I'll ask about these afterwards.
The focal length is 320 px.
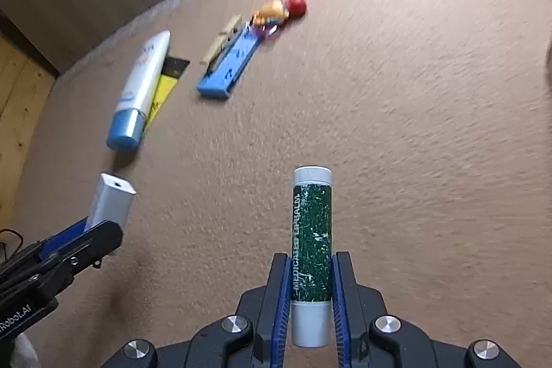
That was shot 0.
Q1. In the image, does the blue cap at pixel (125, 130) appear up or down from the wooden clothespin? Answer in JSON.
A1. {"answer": "down"}

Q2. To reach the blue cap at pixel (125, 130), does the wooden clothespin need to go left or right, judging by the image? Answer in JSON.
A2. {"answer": "left"}

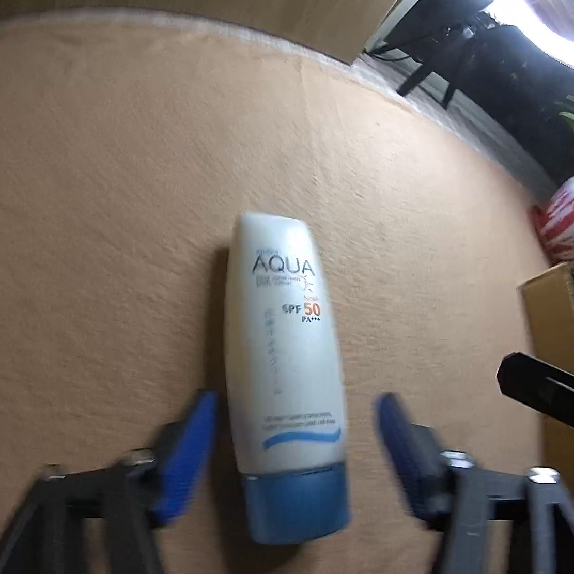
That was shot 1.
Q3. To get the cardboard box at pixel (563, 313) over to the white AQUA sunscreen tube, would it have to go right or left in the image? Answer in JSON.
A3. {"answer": "left"}

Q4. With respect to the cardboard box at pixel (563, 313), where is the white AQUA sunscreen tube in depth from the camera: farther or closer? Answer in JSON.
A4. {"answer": "closer"}

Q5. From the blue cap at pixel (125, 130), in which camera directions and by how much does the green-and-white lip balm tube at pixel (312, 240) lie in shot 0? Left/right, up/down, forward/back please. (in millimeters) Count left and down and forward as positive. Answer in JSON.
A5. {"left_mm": -172, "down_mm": 67, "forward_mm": -148}

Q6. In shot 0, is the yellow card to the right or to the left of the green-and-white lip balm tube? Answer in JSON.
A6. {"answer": "left"}

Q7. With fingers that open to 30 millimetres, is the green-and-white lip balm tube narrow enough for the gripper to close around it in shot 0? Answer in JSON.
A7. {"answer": true}

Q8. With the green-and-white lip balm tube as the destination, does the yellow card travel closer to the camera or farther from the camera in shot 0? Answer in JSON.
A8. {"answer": "closer"}

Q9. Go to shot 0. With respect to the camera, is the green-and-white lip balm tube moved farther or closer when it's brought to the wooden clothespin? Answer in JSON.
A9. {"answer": "farther"}

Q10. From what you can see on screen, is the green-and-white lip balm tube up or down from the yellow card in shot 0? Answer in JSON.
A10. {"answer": "down"}

